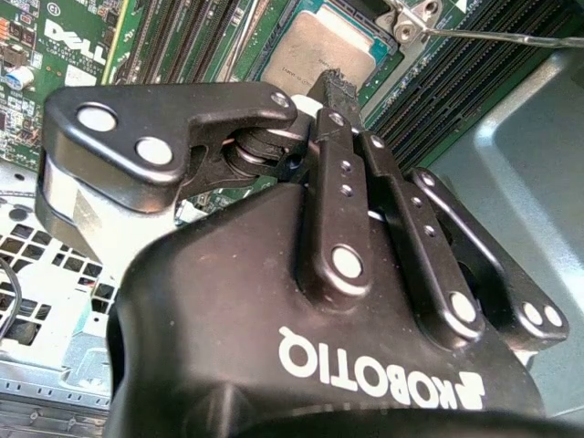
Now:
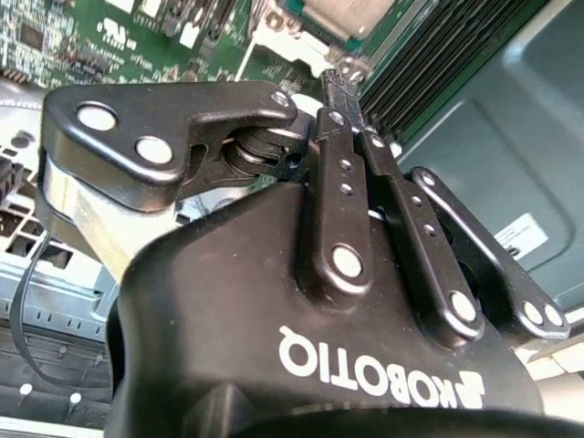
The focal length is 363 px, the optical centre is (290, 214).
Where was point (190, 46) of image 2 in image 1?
hidden
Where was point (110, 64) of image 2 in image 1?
hidden
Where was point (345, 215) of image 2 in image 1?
on the gripper
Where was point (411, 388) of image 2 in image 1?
on the gripper
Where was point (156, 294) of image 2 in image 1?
on the gripper
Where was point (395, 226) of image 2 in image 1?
on the gripper
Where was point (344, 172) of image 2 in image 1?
on the gripper
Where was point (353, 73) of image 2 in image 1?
hidden
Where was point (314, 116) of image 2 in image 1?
on the gripper
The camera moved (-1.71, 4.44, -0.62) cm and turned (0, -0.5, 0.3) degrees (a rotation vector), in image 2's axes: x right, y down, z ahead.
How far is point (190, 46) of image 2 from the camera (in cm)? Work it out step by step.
Match in image 1: hidden, so can't triangulate
Depth: about 18.4 cm
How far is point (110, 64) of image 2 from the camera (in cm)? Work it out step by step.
Match in image 1: hidden, so can't triangulate
Depth: about 18.7 cm
